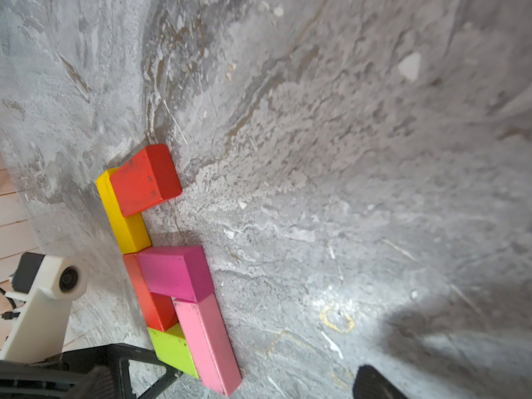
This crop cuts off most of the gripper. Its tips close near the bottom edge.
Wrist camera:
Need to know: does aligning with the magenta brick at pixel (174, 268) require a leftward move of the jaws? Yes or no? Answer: Yes
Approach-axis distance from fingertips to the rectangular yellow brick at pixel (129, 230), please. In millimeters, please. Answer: 114 millimeters
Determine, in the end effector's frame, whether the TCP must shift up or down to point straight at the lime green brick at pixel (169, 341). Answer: Down
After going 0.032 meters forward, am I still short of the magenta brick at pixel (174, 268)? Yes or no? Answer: Yes
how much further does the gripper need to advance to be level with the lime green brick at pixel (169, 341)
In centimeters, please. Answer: 8 centimeters
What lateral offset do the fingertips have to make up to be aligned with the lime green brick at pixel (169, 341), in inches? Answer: Left 2 inches
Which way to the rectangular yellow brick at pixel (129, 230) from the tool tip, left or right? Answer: Left
